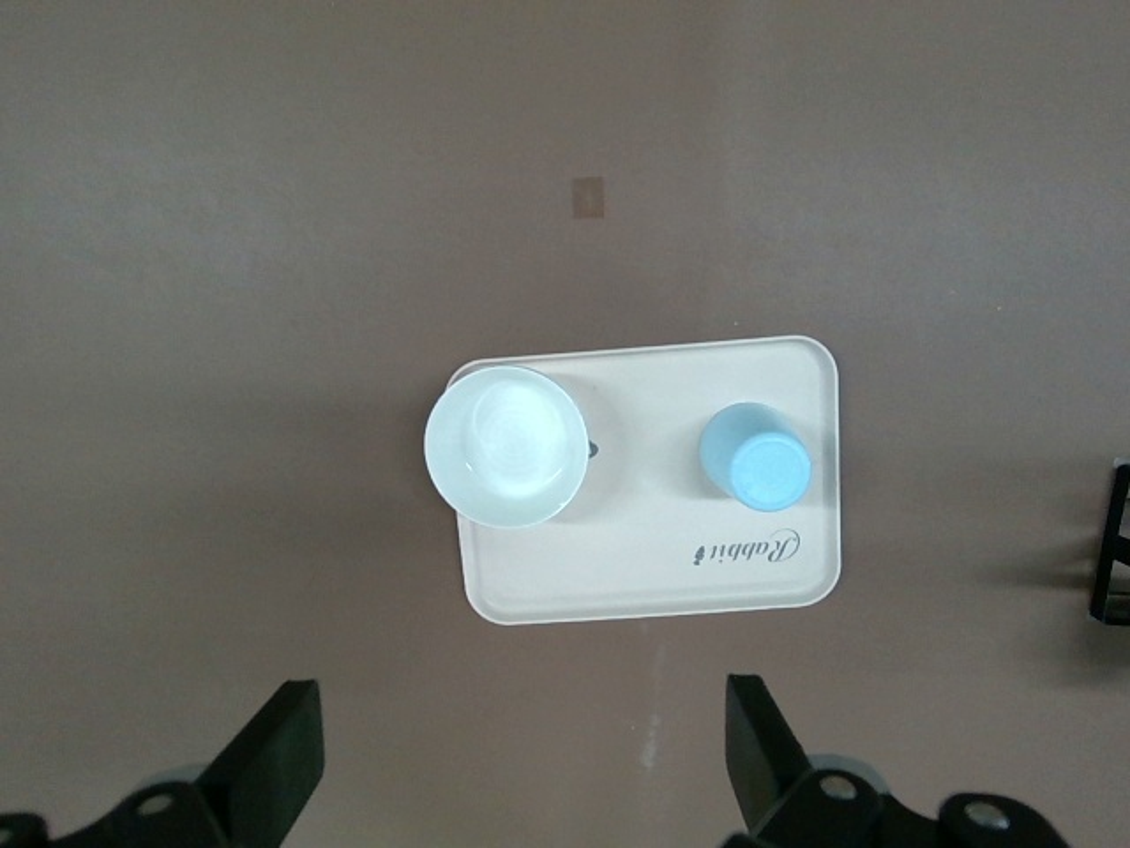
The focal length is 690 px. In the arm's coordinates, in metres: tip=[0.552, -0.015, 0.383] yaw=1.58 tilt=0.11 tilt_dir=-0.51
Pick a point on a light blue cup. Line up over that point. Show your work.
Light blue cup: pixel (751, 451)
Where the gripper would land: (581, 435)
Offset right in the image ~ 0.113 m
Offset up in the image ~ -0.005 m
Image right, in the arm's axes = (cos(yaw), sin(yaw)) = (cos(1.58), sin(1.58)) = (-0.009, 1.000)
Image up, in the arm's axes = (-sin(yaw), cos(yaw)) = (-1.000, -0.009)
Move = offset right * image right + offset up * image up = 0.113 * (-0.009, 1.000) + (-0.005) * (-1.000, -0.009) = (0.004, 0.113) m
New position = tip + move = (0.552, -0.015) + (0.004, 0.113) = (0.556, 0.098) m
Length of the move = sqrt(0.004**2 + 0.113**2) = 0.113 m
Lined up before moving (within 0.02 m)? 0.113 >= 0.02, so no
